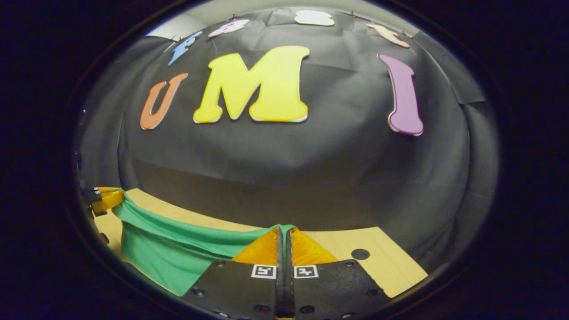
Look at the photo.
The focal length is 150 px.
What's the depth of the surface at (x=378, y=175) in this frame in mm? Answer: 321 mm
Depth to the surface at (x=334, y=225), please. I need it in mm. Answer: 374 mm
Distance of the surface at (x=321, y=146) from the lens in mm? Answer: 319 mm
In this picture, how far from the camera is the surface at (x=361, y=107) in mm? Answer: 295 mm
